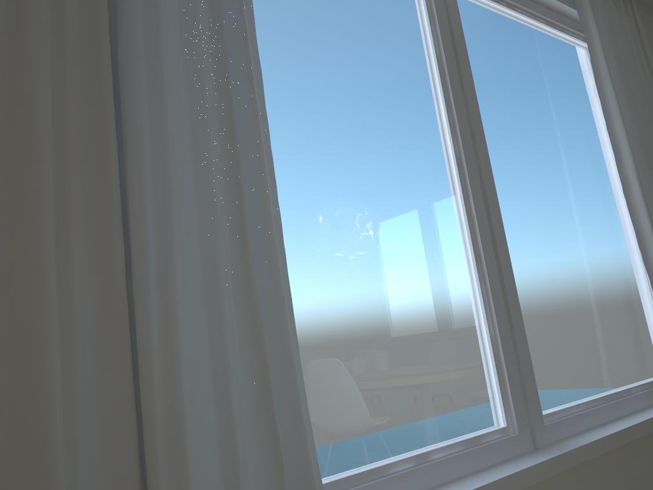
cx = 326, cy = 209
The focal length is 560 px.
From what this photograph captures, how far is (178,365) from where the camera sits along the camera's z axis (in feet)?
3.36

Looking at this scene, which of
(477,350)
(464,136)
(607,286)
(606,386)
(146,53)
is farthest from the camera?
(607,286)

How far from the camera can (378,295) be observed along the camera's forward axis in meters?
1.68

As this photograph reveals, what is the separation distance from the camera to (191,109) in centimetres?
125

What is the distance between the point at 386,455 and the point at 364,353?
0.28 metres

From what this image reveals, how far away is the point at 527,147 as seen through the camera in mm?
2418

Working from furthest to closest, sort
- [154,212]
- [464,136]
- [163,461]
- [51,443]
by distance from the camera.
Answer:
1. [464,136]
2. [154,212]
3. [163,461]
4. [51,443]

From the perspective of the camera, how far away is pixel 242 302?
1177 mm

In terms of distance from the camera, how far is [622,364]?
241 cm

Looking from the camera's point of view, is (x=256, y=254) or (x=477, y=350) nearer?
(x=256, y=254)

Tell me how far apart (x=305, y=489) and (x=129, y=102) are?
2.84 ft

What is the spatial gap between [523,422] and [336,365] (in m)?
0.77

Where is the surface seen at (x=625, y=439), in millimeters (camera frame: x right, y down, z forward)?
(1063, 820, 2009)

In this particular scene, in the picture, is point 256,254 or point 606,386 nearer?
point 256,254

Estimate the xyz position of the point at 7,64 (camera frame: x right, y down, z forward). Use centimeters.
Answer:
(-60, -27, 106)

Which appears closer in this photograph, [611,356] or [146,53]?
[146,53]

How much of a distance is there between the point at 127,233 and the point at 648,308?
8.27 ft

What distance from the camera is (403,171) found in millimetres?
1893

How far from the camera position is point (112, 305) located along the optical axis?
1034mm

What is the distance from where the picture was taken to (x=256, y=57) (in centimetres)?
149

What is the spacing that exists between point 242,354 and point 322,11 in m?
1.20

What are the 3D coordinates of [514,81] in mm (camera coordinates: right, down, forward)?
(832, -567, 2502)

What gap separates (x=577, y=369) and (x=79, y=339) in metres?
1.90
